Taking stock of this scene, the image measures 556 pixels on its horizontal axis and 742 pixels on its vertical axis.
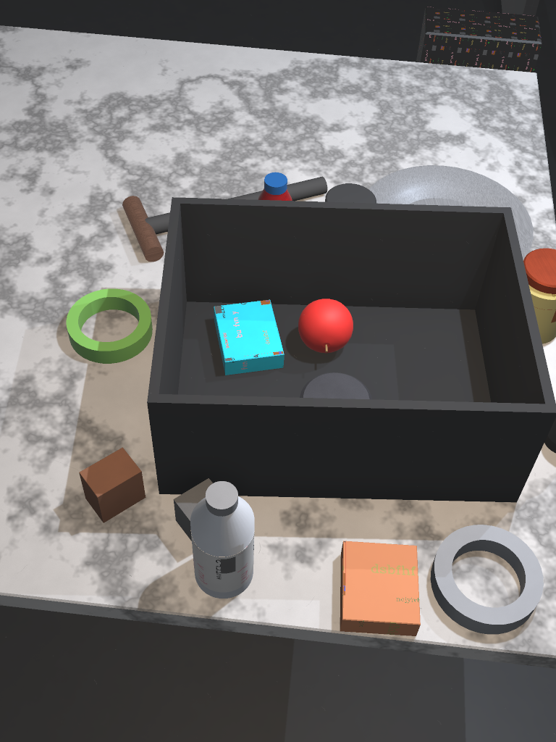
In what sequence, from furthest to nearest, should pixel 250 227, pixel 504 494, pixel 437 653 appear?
1. pixel 250 227
2. pixel 504 494
3. pixel 437 653

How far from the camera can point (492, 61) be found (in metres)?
2.113

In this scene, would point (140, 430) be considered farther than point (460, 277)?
No

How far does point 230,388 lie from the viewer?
3.630 ft

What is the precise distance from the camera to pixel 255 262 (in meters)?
1.137

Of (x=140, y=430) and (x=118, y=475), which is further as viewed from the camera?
(x=140, y=430)

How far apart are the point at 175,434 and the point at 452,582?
32.1cm

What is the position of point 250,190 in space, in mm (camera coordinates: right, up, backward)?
(-40, 265, -1341)

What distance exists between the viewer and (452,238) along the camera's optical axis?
1.103m

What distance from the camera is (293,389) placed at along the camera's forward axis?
110.9cm

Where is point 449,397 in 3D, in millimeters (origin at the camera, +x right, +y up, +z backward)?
(209, -32, -1109)

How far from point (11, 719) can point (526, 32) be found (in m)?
1.805

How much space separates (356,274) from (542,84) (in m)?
2.112

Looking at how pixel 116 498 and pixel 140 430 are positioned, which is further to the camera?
pixel 140 430

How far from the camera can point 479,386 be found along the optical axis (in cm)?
112.1

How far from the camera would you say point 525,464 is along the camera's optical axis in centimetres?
96.2

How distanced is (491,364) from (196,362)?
0.361 metres

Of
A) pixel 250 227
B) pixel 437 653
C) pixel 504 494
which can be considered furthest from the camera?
pixel 250 227

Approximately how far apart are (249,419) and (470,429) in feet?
0.725

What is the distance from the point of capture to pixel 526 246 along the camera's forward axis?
1.254 m

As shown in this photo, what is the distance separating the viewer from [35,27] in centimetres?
306.5

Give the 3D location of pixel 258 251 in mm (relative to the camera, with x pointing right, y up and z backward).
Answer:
(-24, 147, -1122)

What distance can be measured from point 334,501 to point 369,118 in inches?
27.96
